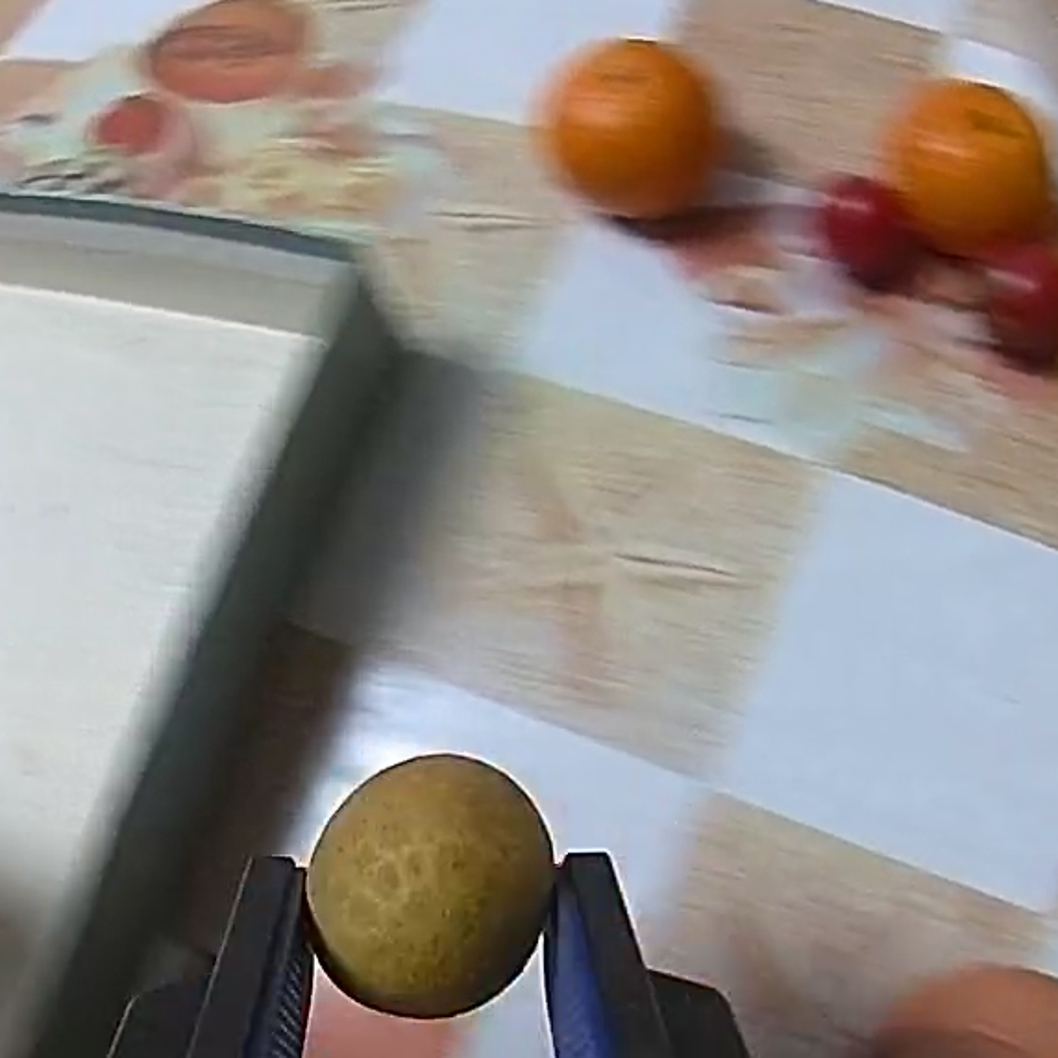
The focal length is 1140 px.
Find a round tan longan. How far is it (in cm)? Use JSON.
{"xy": [428, 910], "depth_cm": 10.7}
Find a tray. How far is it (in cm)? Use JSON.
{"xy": [8, 494], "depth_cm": 23.8}
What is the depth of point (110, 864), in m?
0.174
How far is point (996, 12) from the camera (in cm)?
22.8
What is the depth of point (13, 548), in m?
0.233
